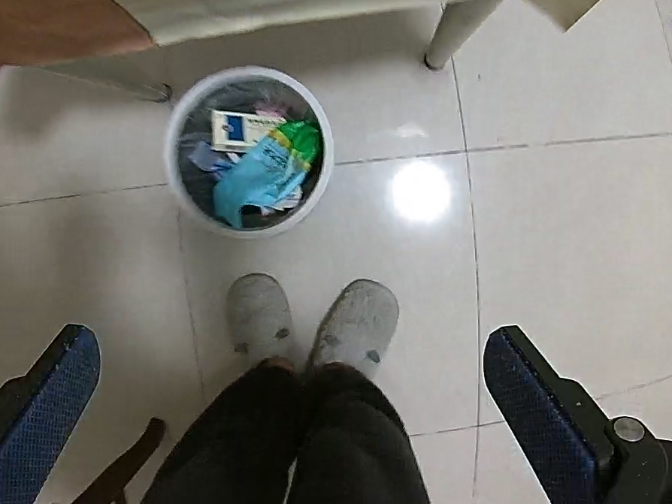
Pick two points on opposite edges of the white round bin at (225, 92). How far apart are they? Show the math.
Real size ~ 24.4 cm
Opposite edges: (248, 66), (248, 238)
Size in pixels = 238 - 66 = 172 px
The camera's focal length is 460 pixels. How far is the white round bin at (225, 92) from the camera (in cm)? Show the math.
Depth = focal length * real size / size in pixels = 460 * 24.4 / 172 = 65.3 cm
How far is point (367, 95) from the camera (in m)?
0.864
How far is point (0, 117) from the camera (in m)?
0.971
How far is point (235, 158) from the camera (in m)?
0.688
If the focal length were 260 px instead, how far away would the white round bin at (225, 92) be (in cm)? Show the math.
Depth = focal length * real size / size in pixels = 260 * 24.4 / 172 = 36.9 cm
